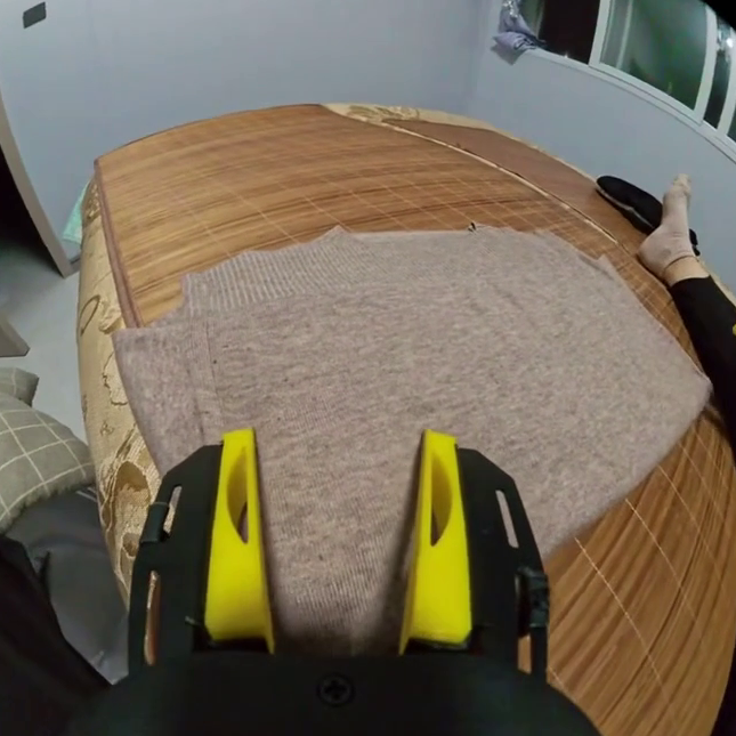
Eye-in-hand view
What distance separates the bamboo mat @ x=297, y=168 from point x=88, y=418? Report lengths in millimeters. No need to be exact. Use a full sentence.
The estimated distance from point x=88, y=418 to the bamboo mat @ x=297, y=168 is 531 mm.

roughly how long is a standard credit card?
about 8.6 cm

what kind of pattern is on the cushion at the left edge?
it has a grid of pale lines on a grey-green background.

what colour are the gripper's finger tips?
bright yellow

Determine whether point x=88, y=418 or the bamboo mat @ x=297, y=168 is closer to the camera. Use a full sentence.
In the depth comparison of point x=88, y=418 and the bamboo mat @ x=297, y=168, the closer one is point x=88, y=418.

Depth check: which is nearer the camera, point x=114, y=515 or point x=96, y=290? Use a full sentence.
Between point x=114, y=515 and point x=96, y=290, the one that comes first in depth is point x=114, y=515.

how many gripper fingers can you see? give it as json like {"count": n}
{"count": 2}

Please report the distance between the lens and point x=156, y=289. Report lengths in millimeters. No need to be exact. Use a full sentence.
Seen from the camera, point x=156, y=289 lies at a depth of 276 mm.

